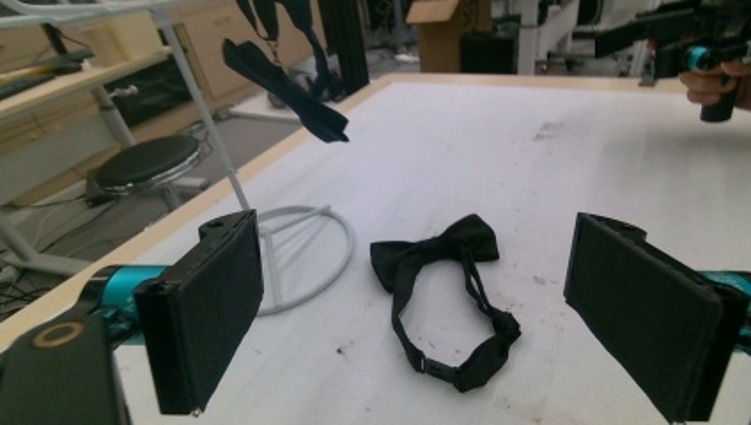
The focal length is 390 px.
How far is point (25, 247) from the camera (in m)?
1.45
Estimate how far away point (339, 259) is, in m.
0.32
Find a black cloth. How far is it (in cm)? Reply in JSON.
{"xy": [464, 243], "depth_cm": 29.3}
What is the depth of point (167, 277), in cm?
6.4
